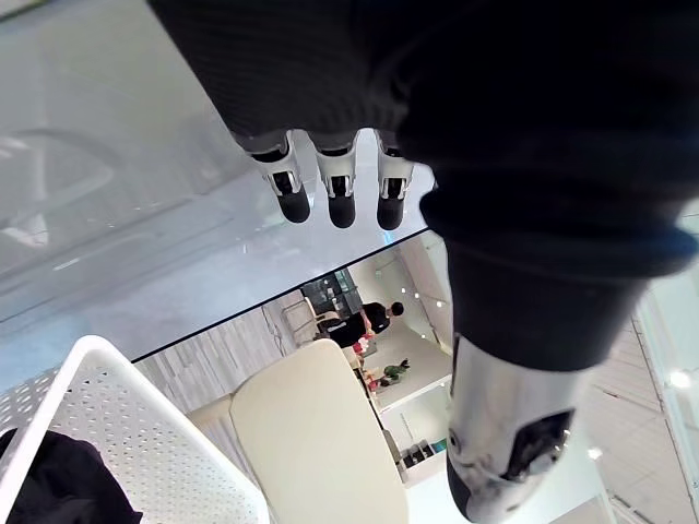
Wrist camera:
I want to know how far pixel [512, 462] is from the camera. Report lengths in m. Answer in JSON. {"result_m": 0.072}
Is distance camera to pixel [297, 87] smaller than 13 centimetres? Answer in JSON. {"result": true}
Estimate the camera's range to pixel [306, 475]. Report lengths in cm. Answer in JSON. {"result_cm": 47.2}
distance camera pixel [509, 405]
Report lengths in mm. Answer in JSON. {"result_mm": 66}
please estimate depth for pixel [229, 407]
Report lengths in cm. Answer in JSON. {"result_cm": 42.4}
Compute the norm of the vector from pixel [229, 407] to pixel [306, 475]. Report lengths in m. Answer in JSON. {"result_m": 0.155}
